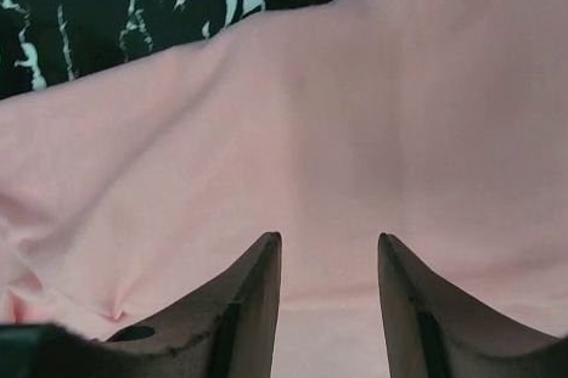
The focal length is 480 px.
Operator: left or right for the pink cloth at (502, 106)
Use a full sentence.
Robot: With the gripper as reference, the pink cloth sits to the right.
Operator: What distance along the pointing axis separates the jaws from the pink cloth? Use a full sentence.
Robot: Measured along the approach axis, the fingertips are short of the pink cloth by 40 mm.
